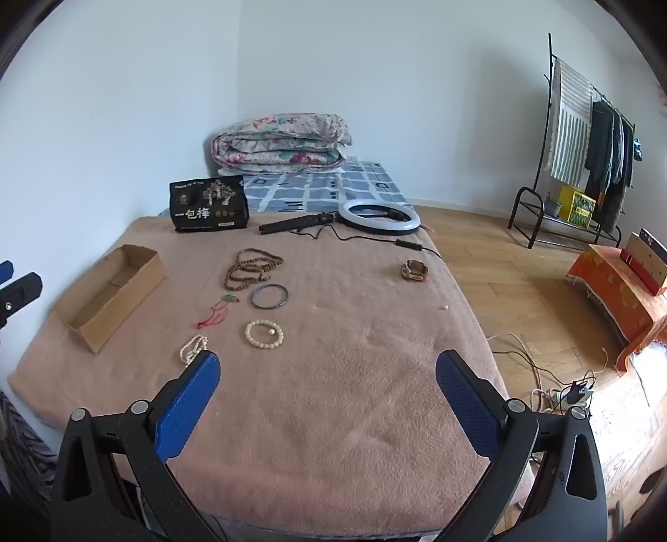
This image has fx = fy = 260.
Give the depth of the tan blanket at pixel (334, 417) relative to the camera. Answer in m.
Answer: 0.283
Find the distance between the spot at (194, 147) and the camera. Answer in m.
Answer: 1.057
Estimate depth: the spot at (322, 79). Answer in m.
Answer: 1.332
What distance separates the spot at (276, 126) from the camera? Answer in m.
Answer: 1.112
Which is farther from the spot the photo was taken from, the spot at (249, 86) or the spot at (222, 425)?
Answer: spot at (249, 86)
Determine whether the spot at (251, 358) is positioned at a distance of less than 0.22 meters from the camera.
Answer: No.
Along the viewing direction, how far away is the spot at (290, 138)? Answer in m.
Answer: 1.167
Tell me the distance between the spot at (251, 358) and the tan blanket at pixel (334, 417). Answer in m.
Answer: 0.148
